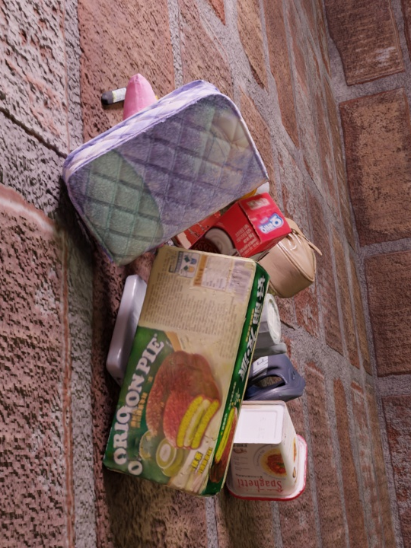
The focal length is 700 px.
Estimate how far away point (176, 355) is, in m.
0.692
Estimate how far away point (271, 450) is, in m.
0.955
